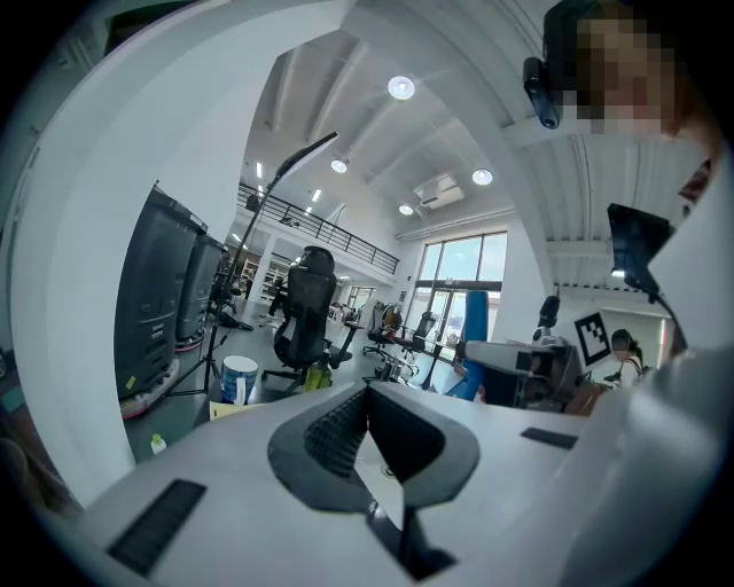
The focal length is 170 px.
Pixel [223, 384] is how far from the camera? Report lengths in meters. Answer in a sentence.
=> From the lens, pixel [223, 384] is about 0.271 meters away.
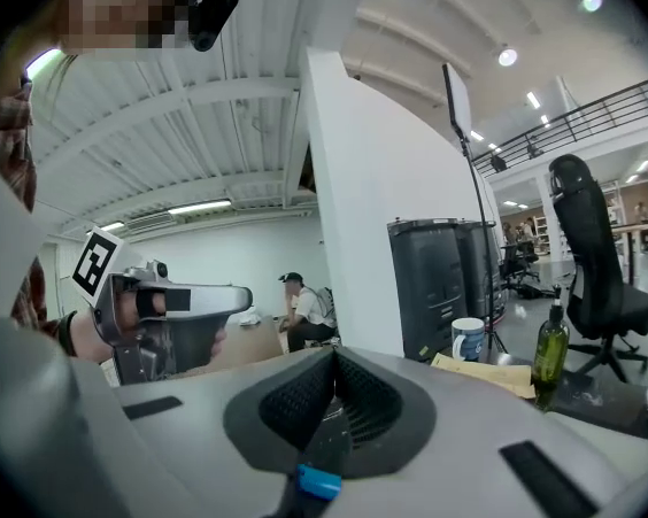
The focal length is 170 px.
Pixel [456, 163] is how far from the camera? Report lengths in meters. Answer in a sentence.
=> From the lens, pixel [456, 163] is about 2.260 meters away.
